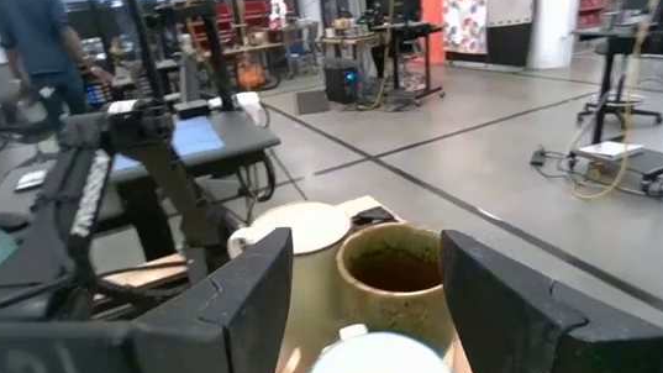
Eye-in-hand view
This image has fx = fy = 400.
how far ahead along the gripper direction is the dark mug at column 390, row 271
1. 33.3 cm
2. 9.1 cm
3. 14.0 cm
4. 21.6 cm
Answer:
4. 21.6 cm
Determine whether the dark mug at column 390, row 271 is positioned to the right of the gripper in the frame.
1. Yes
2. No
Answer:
1. Yes
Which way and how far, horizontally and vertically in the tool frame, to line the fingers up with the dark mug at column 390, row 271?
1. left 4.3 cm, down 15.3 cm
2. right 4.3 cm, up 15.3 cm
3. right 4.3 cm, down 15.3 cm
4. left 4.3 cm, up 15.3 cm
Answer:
3. right 4.3 cm, down 15.3 cm
